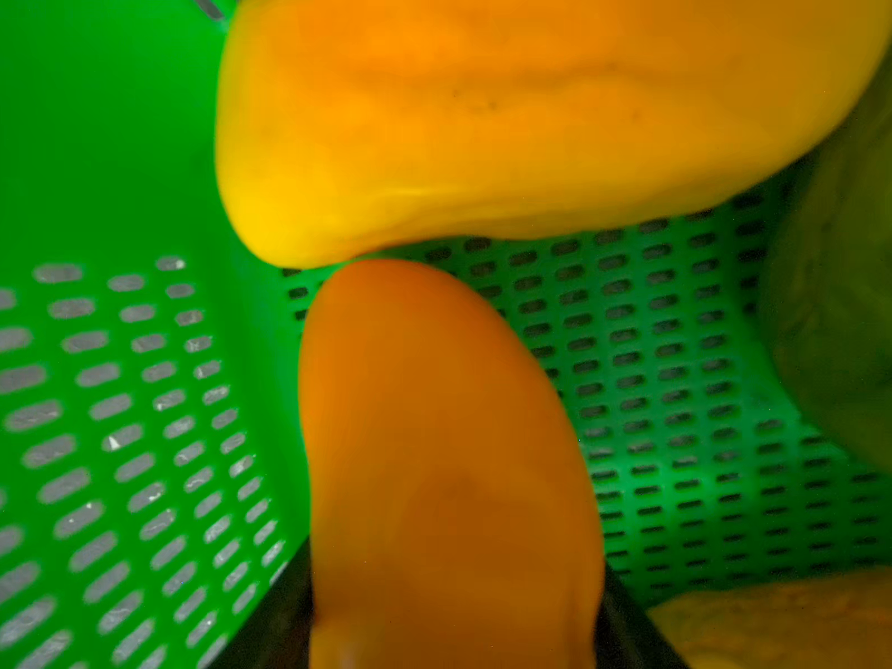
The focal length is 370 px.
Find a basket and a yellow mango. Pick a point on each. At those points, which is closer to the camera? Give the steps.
Basket: pixel (123, 468), depth ≈ 8.6 cm
Yellow mango: pixel (413, 119), depth ≈ 5.2 cm
Compare the depths: 5.2 < 8.6
Closer to the camera: yellow mango
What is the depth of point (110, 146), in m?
0.08
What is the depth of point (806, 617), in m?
0.10
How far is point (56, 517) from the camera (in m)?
0.08
